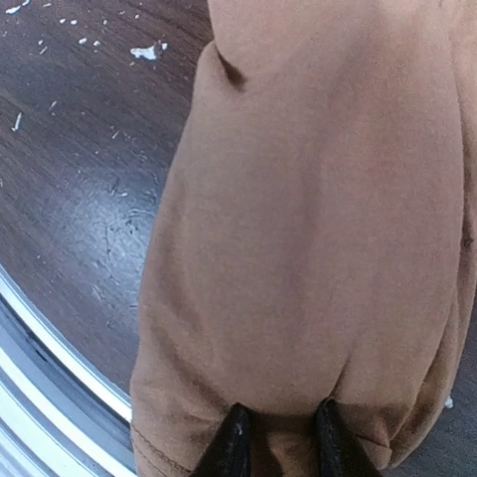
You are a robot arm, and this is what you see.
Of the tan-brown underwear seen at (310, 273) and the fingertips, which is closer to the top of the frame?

The tan-brown underwear seen at (310, 273).

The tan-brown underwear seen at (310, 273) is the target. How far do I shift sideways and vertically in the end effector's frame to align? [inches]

Right by 0.3in, up by 1.8in.

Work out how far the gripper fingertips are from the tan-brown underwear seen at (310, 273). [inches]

1.8in.

